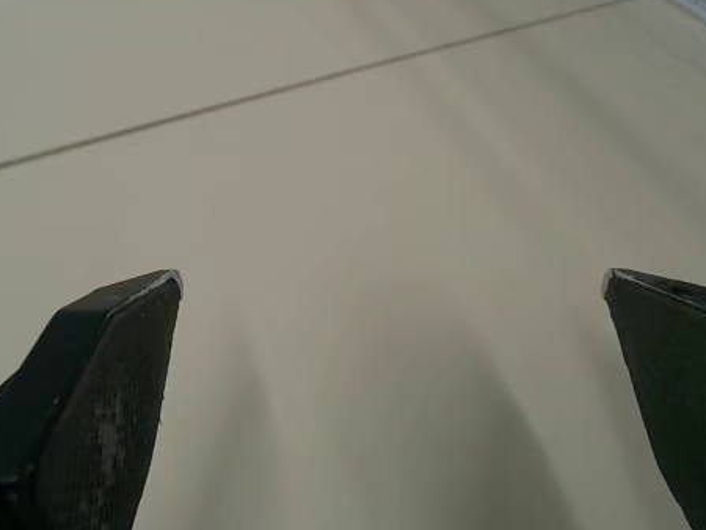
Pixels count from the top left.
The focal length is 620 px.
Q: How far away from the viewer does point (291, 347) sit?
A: 6.1 inches
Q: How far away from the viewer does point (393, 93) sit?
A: 8.8 inches
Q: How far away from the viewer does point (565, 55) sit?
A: 9.3 inches
